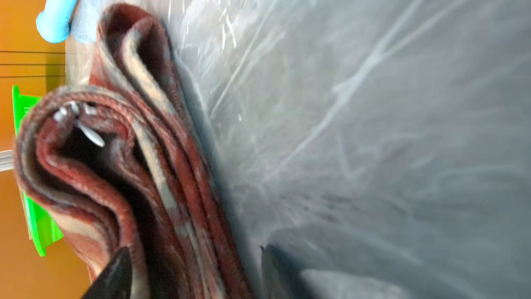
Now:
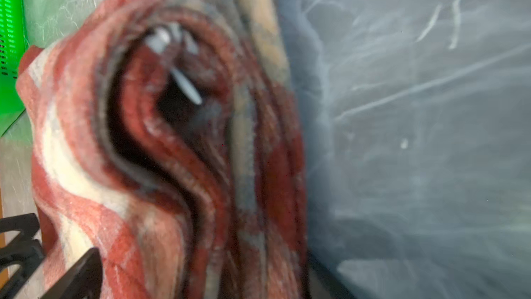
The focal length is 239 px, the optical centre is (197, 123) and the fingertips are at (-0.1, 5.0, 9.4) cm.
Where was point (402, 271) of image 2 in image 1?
[272, 214]
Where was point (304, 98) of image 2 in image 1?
[195, 111]
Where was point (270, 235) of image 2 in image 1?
[193, 222]
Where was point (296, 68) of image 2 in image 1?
[187, 93]
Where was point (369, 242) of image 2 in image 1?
[252, 200]
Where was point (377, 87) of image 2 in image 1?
[218, 86]
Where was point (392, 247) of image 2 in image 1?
[261, 197]
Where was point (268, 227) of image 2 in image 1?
[191, 216]
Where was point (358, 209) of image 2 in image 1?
[239, 177]
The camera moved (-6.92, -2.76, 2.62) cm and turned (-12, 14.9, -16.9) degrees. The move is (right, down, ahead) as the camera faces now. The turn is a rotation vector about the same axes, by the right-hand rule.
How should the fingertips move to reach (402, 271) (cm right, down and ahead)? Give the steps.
In image 1: (272, 214)
Lens distortion: small
Without the rotation = (272, 214) rotated by (12, -14.9, 16.9) degrees = (186, 166)
Disparity in x = 186 - 402 = -216 px
Pixels from centre = 186 - 197 = -11 px
Depth = (focal length * move right - pixels from centre * move ahead) / disparity = (239 * (-6.92) - (-11) * 2.62) / (-216) = (-1653.88 - (-28.82)) / (-216) = -1625.06 / (-216) = 7.5 cm
Right of the camera ~ 6.5 cm
Down from the camera ~ 4.4 cm
From the fingertips = (right, down, depth) - fingertips = (6.5, 4.4, 7.5) - (-0.1, 5.0, 9.4) = (6.6, -0.6, -1.9) cm
Between the fingers? no
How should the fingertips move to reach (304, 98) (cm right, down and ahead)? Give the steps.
In image 1: (195, 111)
Lens distortion: small
Without the rotation = (195, 111) rotated by (12, -14.9, 16.9) degrees = (142, 49)
Disparity in x = 142 - 304 = -162 px
Pixels from centre = 142 - 197 = -55 px
Depth = (focal length * move right - pixels from centre * move ahead) / disparity = (239 * (-6.92) - (-55) * 2.62) / (-162) = (-1653.88 - (-144.1)) / (-162) = -1509.78 / (-162) = 9.3 cm
Right of the camera = (x - centre x) * depth / focal length = (304 - 197) * 9.3 / 239 = 4.2 cm
Down from the camera = (y - centre y) * depth / focal length = (98 - 123) * 9.3 / 239 = -1.0 cm
From the fingertips = (right, down, depth) - fingertips = (4.2, -1.0, 9.3) - (-0.1, 5.0, 9.4) = (4.3, -6.0, -0.1) cm
Between the fingers? no
